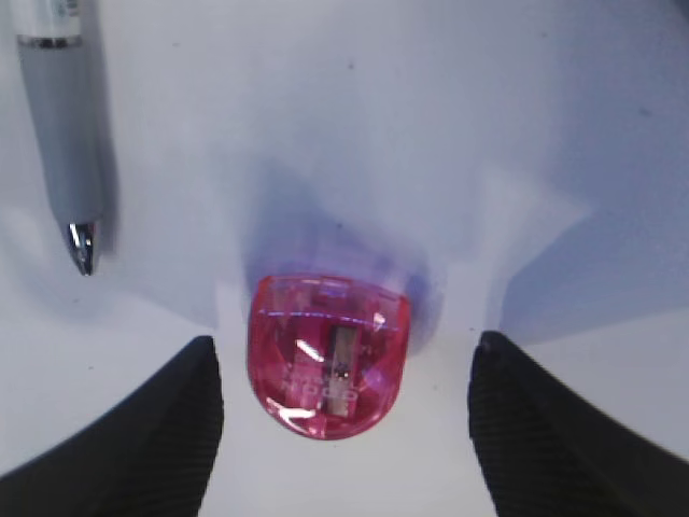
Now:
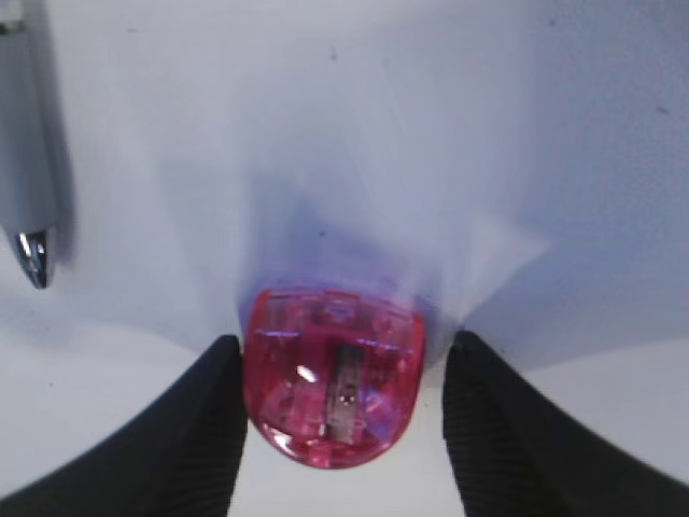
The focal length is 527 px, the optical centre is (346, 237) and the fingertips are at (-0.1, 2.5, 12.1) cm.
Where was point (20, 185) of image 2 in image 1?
[72, 180]
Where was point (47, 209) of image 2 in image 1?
[94, 201]
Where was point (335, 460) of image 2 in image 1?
[330, 431]
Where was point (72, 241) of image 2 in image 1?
[115, 231]
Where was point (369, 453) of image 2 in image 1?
[362, 425]
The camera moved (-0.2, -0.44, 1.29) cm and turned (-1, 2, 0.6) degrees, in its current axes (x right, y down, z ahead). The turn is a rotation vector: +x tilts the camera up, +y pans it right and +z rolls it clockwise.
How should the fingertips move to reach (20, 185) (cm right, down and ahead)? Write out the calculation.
Match in image 1: (72, 180)
Lens distortion: small
With the camera's turn undone = (72, 180) rotated by (1, -2, -0.6) degrees = (47, 173)
Parallax in x = 47 - 20 = 27 px
Pixels from centre = 47 - 346 = -299 px
Depth = (focal length * move right - pixels from centre * move ahead) / parallax = (527 * (-0.2) - (-299) * 1.29) / 27 = (-105.4 - (-385.71)) / 27 = 280.31 / 27 = 10.4 cm
Right of the camera = (x - centre x) * depth / focal length = (20 - 346) * 10.4 / 527 = -6.4 cm
Down from the camera = (y - centre y) * depth / focal length = (185 - 237) * 10.4 / 527 = -1.0 cm
Offset = (right, down, depth) - fingertips = (-6.4, -1.0, 10.4) - (-0.1, 2.5, 12.1) = (-6.3, -3.5, -1.7) cm
Between the fingers? no
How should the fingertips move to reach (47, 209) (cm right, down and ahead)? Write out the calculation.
Match in image 1: (94, 201)
Lens distortion: small
With the camera's turn undone = (94, 201) rotated by (1, -2, -0.6) degrees = (70, 194)
Parallax in x = 70 - 47 = 23 px
Pixels from centre = 70 - 346 = -276 px
Depth = (focal length * move right - pixels from centre * move ahead) / parallax = (527 * (-0.2) - (-276) * 1.29) / 23 = (-105.4 - (-356.04)) / 23 = 250.64 / 23 = 10.9 cm
Right of the camera = (x - centre x) * depth / focal length = (47 - 346) * 10.9 / 527 = -6.2 cm
Down from the camera = (y - centre y) * depth / focal length = (209 - 237) * 10.9 / 527 = -0.6 cm
Offset = (right, down, depth) - fingertips = (-6.2, -0.6, 10.9) - (-0.1, 2.5, 12.1) = (-6.1, -3.1, -1.2) cm
Between the fingers? no
